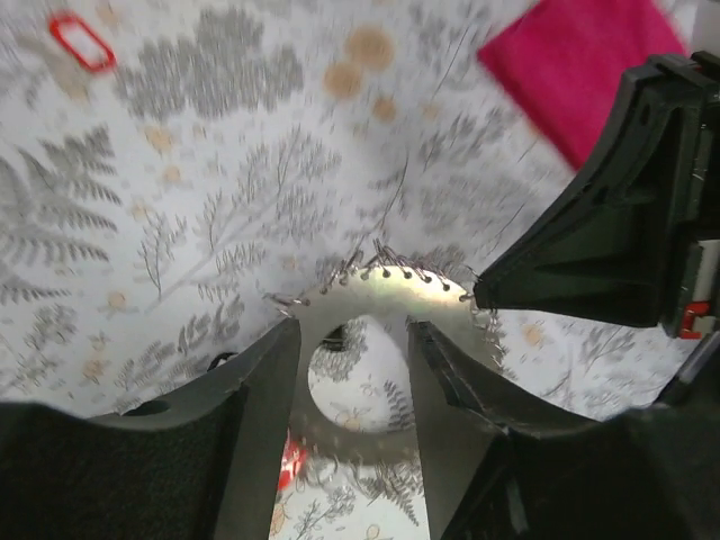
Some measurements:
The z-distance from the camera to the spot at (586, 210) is 0.176 metres.
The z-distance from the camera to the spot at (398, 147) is 0.338 metres.
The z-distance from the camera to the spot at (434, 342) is 0.120 metres.
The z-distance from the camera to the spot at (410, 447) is 0.285 metres.
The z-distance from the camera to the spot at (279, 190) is 0.306 metres.
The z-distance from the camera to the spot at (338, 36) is 0.344 metres.
